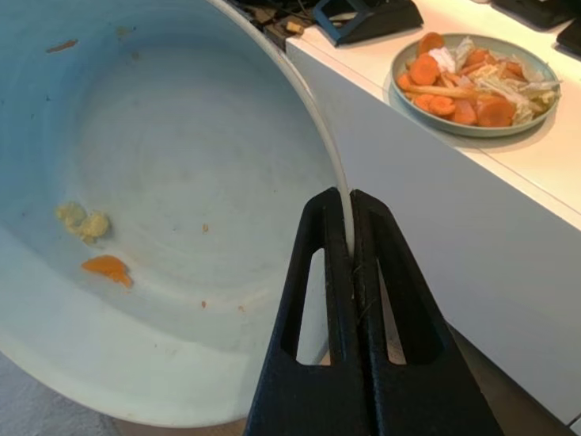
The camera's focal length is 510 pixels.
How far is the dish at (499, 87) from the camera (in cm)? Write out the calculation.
Physical size ≈ 19.1 cm
Endpoints: (391, 80), (559, 91)
Size in the image = √((559 − 391)² + (91 − 80)²) = 168 px
Depth = focal length × physical size ÷ size in the image = 510 × 19.1 ÷ 168 = 58.0 cm
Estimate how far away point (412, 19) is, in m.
0.72
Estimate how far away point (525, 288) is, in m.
0.60
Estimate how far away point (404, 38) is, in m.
0.72
